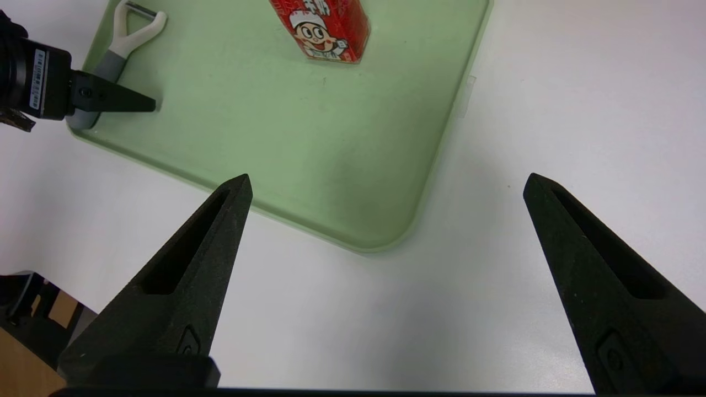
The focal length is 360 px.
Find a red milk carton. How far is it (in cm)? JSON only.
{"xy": [327, 25], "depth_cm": 24.4}
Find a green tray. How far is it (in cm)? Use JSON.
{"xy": [329, 127], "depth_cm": 28.0}
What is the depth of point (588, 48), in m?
0.23
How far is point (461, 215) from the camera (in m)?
0.24
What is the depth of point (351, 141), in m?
0.27
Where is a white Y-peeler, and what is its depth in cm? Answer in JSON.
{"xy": [126, 42], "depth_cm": 35.6}
